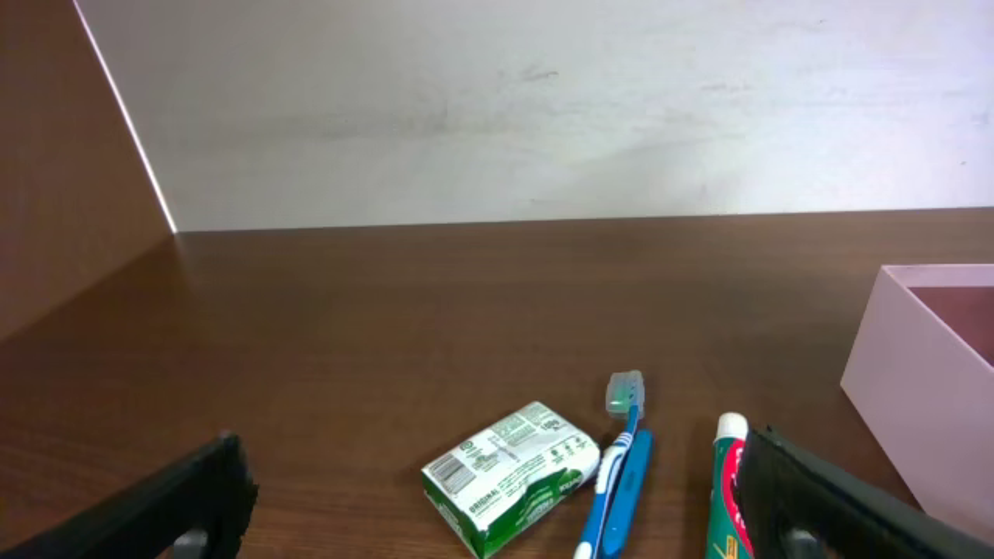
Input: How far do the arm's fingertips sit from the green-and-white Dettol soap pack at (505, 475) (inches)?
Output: 6.9
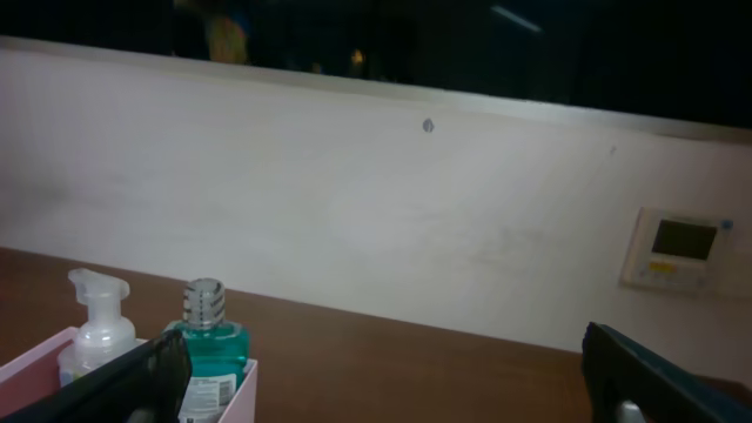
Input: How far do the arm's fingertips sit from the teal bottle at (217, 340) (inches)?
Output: 10.7
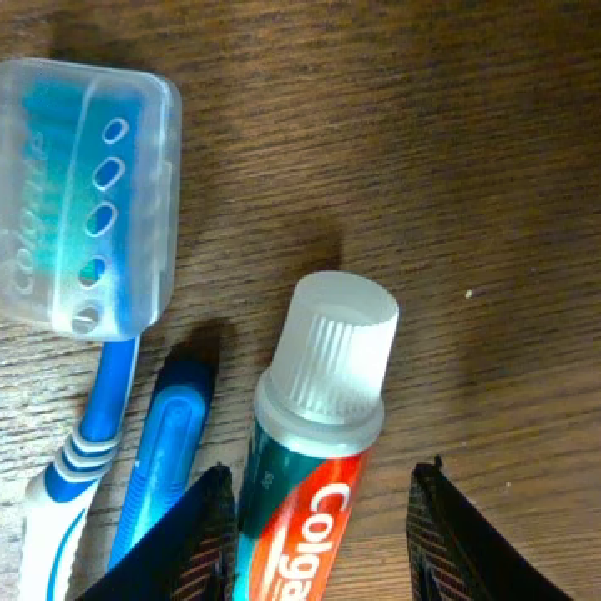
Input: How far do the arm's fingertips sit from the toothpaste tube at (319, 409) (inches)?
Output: 1.1
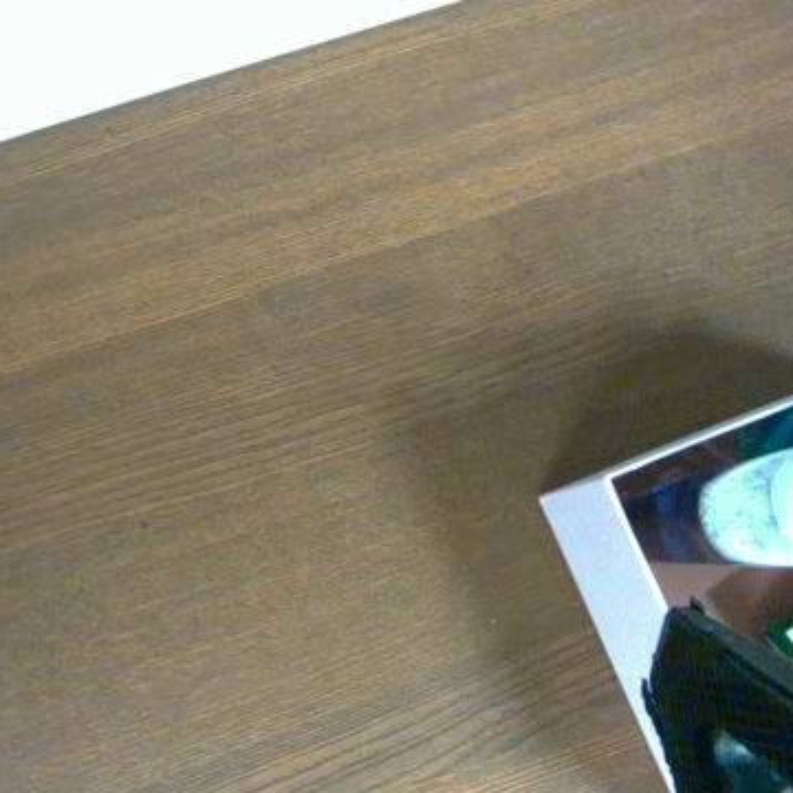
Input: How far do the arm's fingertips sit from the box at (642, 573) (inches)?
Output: 9.4
